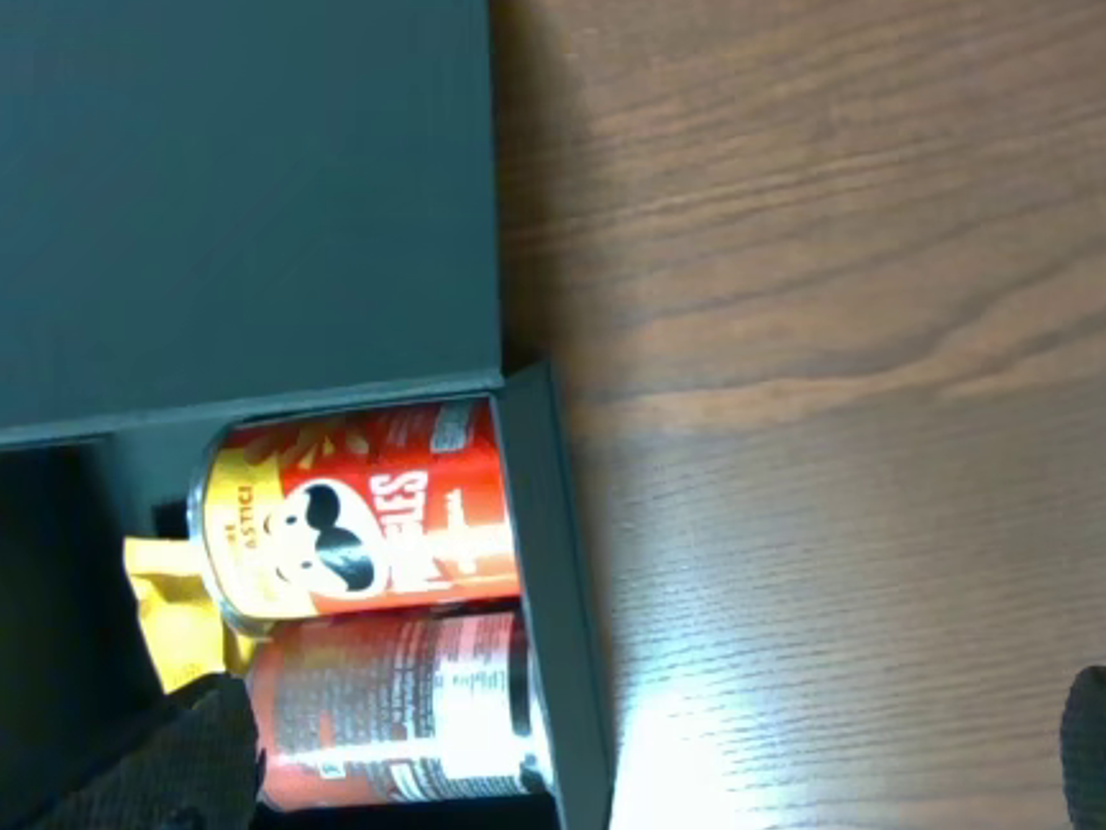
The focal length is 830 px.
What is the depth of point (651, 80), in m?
0.286
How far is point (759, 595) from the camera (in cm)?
32.1
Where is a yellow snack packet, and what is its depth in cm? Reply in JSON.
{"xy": [195, 649], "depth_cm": 30.2}
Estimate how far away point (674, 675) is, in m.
0.329
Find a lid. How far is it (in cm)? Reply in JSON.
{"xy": [188, 229], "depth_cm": 25.0}
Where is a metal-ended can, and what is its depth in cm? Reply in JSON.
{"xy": [349, 513], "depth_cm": 25.0}
